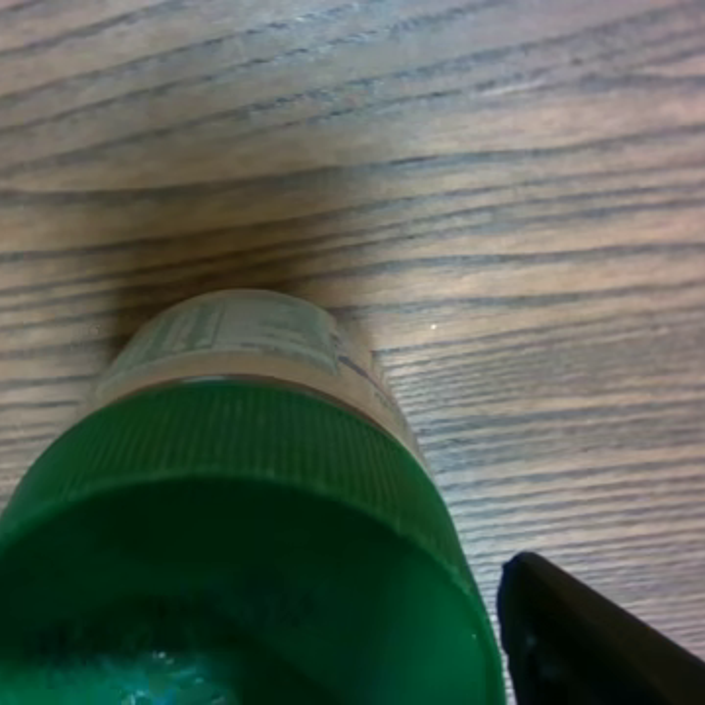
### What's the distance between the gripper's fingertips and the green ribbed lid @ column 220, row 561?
Approx. 3.4 centimeters

